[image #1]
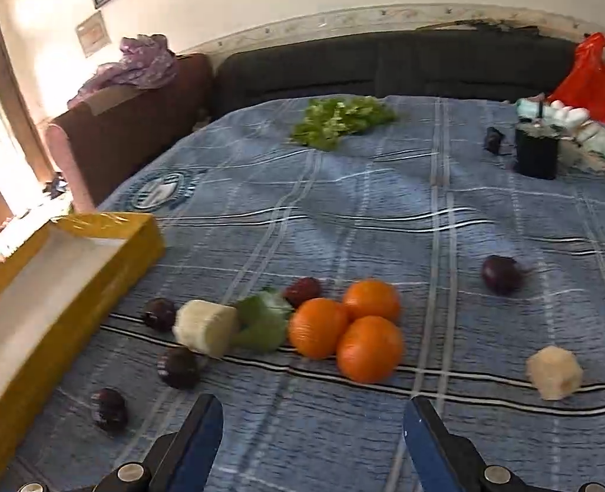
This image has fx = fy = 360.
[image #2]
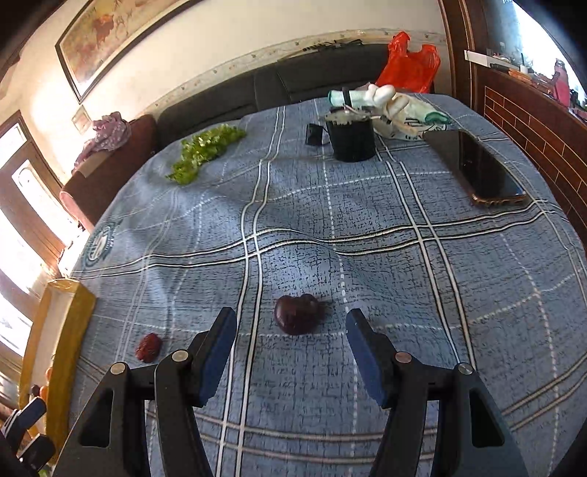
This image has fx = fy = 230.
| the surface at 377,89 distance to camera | 20.8cm |
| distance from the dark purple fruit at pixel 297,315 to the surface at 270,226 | 8.4cm |
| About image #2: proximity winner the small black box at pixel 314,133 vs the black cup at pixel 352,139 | the black cup |
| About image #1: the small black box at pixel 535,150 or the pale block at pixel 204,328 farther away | the small black box |
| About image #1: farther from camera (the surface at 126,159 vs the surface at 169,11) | the surface at 169,11 |
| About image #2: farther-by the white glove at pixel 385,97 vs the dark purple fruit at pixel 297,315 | 6.8cm |
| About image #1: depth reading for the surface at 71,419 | 20.4cm |
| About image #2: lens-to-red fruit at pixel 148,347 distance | 15.7cm |
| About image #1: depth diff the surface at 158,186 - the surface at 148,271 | 17.5cm |
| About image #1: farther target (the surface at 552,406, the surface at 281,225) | the surface at 281,225 |
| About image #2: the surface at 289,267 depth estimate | 16.8cm |
